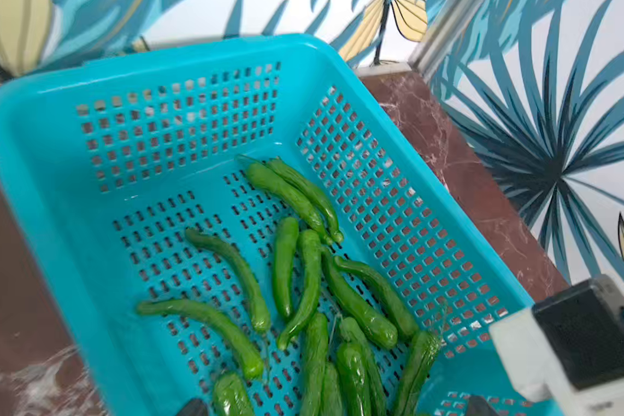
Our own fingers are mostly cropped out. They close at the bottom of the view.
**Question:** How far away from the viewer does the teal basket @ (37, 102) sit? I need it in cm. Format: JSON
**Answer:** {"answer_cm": 22}

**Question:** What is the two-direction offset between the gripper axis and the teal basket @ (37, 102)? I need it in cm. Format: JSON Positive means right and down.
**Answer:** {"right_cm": -17, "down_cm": -4}

